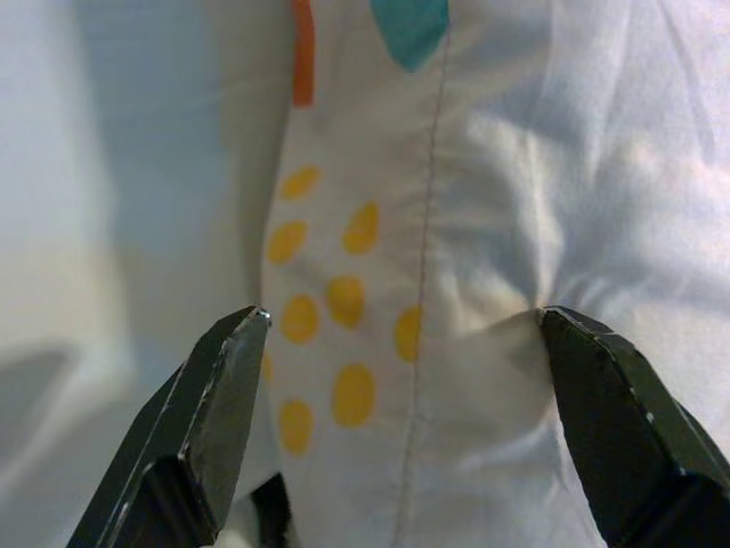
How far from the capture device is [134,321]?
0.16 metres

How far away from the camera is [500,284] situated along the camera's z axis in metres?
0.10

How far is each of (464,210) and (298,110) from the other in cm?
9.1

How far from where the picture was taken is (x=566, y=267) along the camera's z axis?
0.343 ft

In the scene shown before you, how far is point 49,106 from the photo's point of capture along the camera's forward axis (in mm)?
145

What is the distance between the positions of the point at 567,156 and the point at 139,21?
15.2cm

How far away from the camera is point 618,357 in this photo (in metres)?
0.08

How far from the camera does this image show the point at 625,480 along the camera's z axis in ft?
0.25

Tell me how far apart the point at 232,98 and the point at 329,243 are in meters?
0.09

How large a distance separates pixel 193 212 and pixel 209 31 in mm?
71

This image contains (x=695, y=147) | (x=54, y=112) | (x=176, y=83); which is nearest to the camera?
(x=695, y=147)

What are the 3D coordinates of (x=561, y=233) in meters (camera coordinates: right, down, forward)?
(0.043, -0.009, 0.103)

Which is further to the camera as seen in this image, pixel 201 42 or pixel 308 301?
pixel 201 42

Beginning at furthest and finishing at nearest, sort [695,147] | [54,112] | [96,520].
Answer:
1. [54,112]
2. [695,147]
3. [96,520]

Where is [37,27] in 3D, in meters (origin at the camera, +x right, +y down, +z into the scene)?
(-0.103, -0.077, 0.144)

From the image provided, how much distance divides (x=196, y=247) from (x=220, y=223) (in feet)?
0.04

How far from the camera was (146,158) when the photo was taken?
0.532 ft

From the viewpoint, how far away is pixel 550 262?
0.340ft

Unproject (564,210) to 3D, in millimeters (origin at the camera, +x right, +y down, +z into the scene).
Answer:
(43, -14, 102)

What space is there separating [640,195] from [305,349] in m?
0.09

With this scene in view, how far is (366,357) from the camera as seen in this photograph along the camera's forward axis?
0.11 meters

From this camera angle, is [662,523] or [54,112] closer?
[662,523]

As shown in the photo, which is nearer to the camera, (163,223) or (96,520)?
(96,520)
